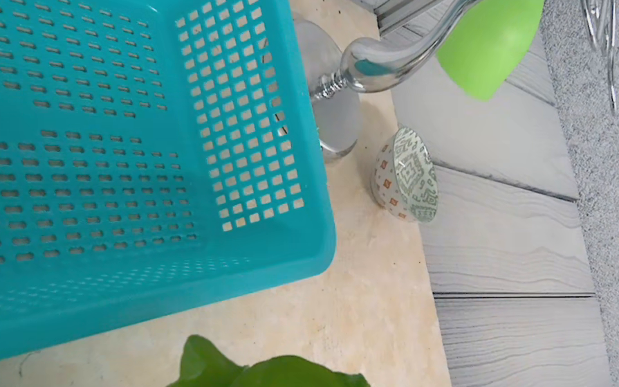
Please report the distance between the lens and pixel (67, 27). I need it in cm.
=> 34.4 cm
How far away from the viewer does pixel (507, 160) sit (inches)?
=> 25.6 in
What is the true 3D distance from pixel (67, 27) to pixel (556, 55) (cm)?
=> 57.5 cm
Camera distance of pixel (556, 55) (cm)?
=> 63.6 cm
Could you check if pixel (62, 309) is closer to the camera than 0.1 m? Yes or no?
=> No
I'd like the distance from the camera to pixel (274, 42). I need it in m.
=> 0.357 m
